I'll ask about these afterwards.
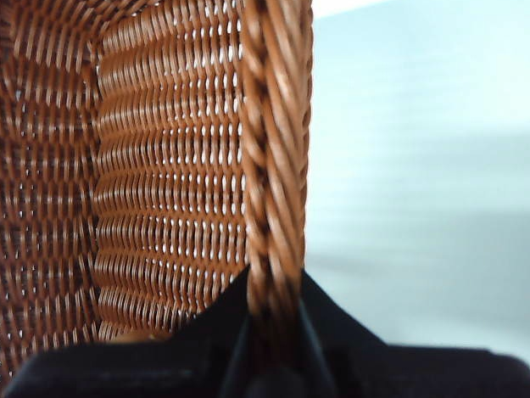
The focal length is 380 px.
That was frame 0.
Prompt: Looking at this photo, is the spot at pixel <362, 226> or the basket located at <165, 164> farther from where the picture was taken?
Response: the spot at pixel <362, 226>

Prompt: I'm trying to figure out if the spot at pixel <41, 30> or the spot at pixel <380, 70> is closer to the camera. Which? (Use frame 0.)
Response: the spot at pixel <41, 30>

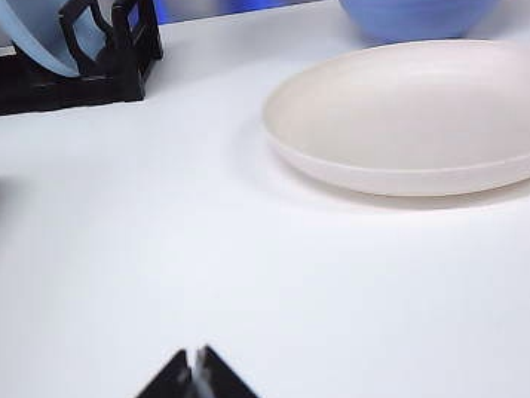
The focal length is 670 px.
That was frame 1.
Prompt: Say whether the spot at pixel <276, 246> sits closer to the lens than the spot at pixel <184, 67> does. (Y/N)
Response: Y

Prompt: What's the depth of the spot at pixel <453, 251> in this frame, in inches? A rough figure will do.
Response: about 13in

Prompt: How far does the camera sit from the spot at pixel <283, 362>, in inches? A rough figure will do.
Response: about 11in

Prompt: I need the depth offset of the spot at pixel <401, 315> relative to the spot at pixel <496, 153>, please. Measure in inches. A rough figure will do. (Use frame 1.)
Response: about -4in

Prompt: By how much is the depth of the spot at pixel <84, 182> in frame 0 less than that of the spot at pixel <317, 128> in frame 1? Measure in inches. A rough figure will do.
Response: 8in

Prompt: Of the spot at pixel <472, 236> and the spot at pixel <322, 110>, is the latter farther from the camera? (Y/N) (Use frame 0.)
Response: Y

